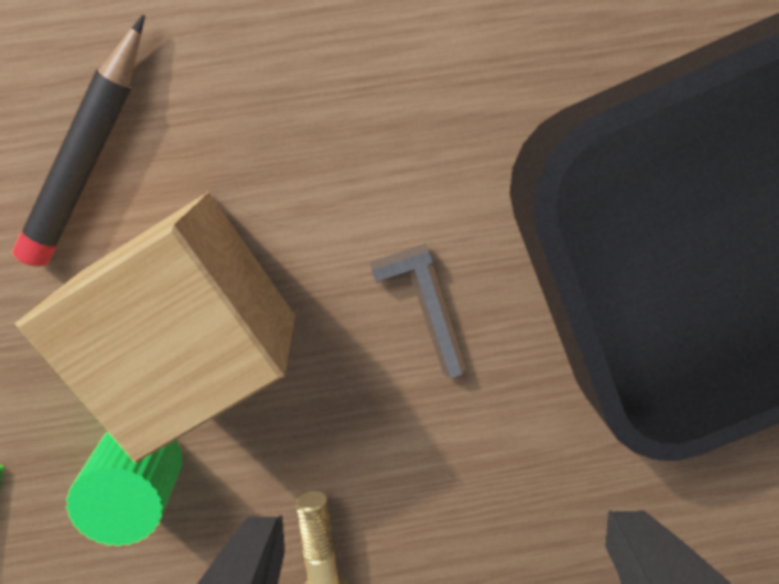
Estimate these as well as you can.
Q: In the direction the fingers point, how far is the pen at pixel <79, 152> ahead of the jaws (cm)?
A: 9.9 cm.
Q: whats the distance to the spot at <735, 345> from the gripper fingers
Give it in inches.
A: 6.8 in.
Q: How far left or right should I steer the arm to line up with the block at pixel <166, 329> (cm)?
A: Left 7.1 cm.
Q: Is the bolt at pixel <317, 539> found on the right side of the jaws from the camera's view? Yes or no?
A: No.
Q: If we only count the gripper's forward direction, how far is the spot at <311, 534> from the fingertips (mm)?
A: 104 mm.
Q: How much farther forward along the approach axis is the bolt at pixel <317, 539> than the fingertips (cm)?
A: 10.3 cm.
